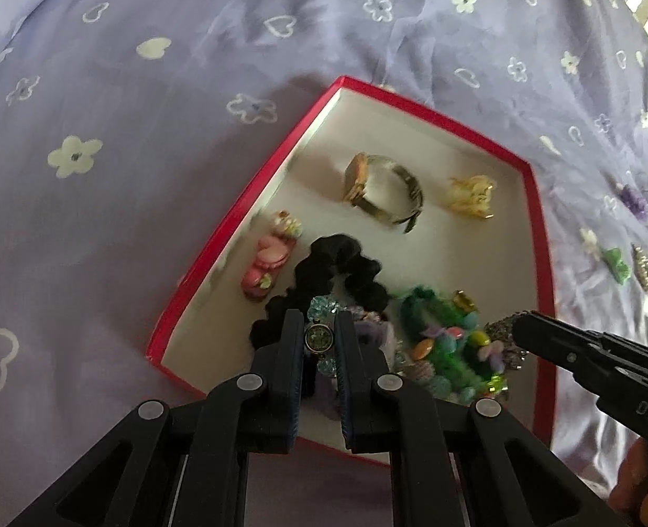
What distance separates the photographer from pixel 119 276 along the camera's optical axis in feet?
0.48

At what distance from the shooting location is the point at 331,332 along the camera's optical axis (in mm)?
116

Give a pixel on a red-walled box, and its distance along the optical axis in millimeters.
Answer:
(249,187), 173 millimeters

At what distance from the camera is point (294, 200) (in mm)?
207

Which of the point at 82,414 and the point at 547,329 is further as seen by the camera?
the point at 547,329

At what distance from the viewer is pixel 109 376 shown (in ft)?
0.40

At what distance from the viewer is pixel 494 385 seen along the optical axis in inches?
5.99

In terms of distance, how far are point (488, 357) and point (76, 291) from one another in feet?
0.75

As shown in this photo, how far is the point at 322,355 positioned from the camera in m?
0.12

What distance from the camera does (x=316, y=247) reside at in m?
0.17

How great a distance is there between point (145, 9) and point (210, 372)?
0.39 m

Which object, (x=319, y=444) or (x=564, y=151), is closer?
(x=319, y=444)

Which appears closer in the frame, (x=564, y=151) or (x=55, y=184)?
(x=55, y=184)

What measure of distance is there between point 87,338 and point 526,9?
65.8 cm

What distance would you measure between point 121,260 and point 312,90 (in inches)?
8.75

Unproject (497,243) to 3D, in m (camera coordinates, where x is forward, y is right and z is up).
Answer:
(0.234, 0.140, 0.014)

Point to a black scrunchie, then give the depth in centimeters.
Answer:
(332, 261), 17.1 centimeters

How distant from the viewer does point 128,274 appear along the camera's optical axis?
0.15m

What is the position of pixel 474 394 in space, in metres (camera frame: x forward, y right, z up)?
(0.150, 0.080, -0.071)
